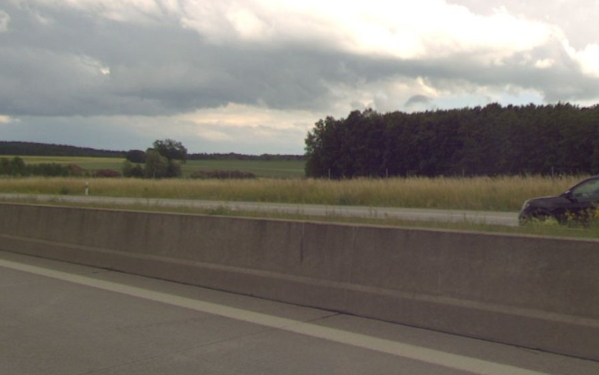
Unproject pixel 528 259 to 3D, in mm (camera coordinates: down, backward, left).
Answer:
(589, -5510, -1935)

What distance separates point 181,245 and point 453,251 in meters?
4.61

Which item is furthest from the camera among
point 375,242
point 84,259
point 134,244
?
point 84,259

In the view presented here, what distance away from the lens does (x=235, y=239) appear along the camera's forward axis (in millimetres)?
8650

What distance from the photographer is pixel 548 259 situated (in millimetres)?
5390

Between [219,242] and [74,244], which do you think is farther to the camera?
[74,244]

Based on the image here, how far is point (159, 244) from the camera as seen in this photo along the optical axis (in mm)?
9982

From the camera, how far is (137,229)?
1050 cm

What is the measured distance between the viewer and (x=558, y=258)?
5352mm

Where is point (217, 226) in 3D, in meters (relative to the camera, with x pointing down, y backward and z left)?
(0.48, -8.98, 1.03)

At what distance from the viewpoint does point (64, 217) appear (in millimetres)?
12376

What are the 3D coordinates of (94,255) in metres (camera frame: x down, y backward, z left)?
(1.04, -11.29, 3.18)

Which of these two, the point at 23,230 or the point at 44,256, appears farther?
the point at 23,230

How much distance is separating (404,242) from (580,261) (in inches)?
72.9

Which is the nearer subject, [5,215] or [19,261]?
[19,261]

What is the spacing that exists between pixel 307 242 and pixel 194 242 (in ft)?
7.26

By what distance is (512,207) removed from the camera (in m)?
29.6

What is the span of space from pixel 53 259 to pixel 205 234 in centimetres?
435

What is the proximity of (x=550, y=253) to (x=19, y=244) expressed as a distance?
10996 millimetres

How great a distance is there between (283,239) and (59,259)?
577 centimetres

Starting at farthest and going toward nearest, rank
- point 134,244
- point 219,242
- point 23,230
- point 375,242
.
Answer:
point 23,230, point 134,244, point 219,242, point 375,242

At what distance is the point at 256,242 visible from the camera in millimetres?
8334

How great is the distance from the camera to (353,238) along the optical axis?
7.14m
